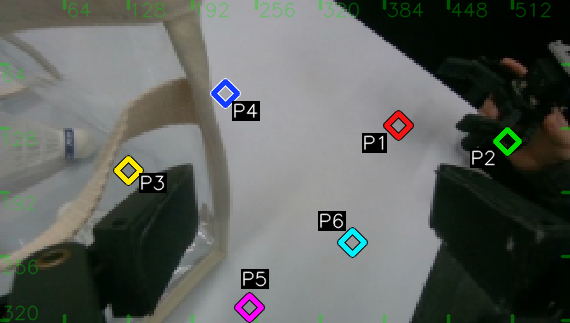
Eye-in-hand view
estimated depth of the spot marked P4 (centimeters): 35.5
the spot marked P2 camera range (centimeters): 32.5
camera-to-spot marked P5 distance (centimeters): 23.3
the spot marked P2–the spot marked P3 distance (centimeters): 39.8
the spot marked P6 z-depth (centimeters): 30.1
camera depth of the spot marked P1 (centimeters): 44.3
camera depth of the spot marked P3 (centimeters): 26.0
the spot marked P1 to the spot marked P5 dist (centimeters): 33.8
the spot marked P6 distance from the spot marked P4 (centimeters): 22.6
